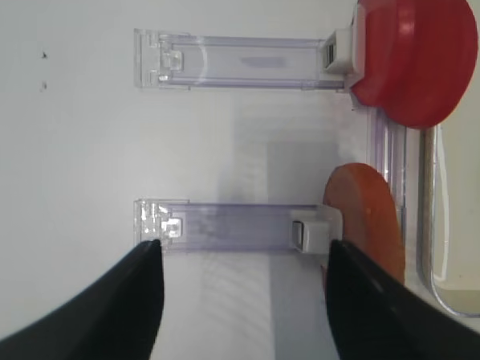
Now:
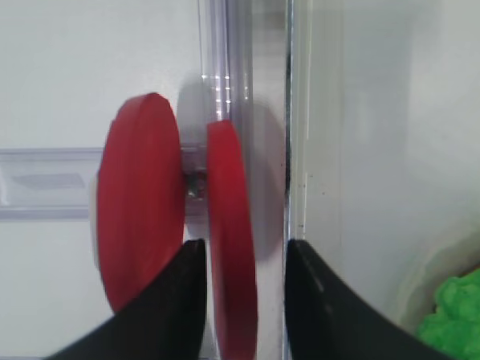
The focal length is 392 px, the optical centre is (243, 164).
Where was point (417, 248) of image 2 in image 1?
out of view
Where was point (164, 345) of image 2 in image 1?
on the gripper
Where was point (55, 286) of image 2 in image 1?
[257, 142]
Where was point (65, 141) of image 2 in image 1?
[279, 35]
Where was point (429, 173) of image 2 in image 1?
out of view
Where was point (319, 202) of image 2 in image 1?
hidden
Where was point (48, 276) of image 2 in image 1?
[253, 134]
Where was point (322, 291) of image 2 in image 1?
on the gripper
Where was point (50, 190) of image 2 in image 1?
[264, 69]
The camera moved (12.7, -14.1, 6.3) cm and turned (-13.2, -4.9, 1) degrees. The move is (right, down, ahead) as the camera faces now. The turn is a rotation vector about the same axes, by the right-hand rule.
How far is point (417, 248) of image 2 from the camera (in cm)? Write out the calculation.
Same point in image 1: out of view, so can't triangulate
Depth ≈ 19.0 cm
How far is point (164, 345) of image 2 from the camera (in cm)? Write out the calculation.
Same point in image 1: it moves with the camera, so can't triangulate
Depth ≈ 6.6 cm
